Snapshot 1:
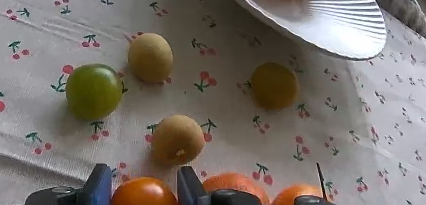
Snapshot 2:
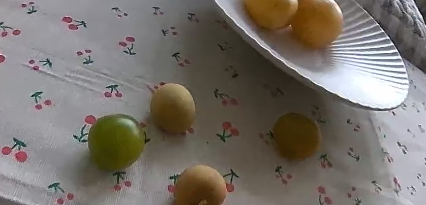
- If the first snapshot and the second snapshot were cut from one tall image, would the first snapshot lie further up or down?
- down
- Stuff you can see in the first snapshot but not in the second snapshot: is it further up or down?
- down
